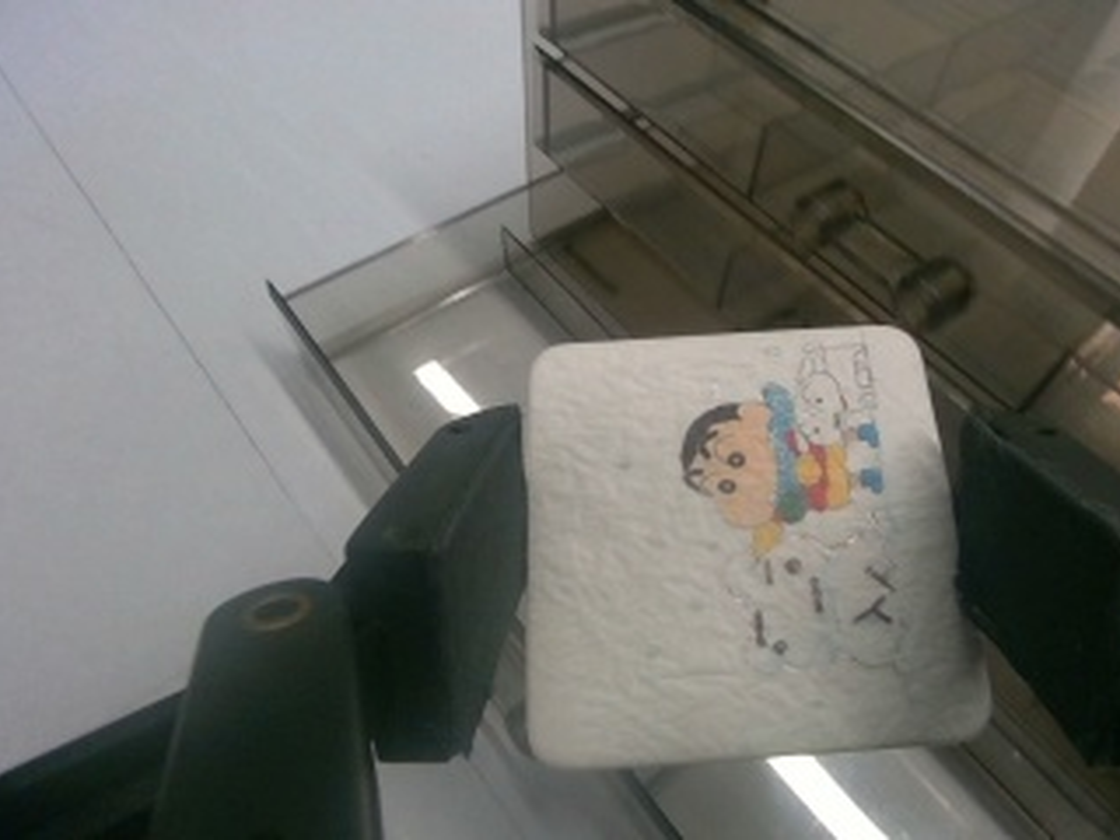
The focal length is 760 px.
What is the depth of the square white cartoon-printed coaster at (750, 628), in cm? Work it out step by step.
Physical size ≈ 4.9 cm
Edge pixels: (530, 559), (952, 533)
Apparent size = √((952 − 530)² + (559 − 533)²) = 423 px
Depth = focal length × physical size ÷ apparent size = 760 × 4.9 ÷ 423 = 8.8 cm
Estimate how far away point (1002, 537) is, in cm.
8.0
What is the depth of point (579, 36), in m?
0.181
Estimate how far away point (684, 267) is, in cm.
19.4
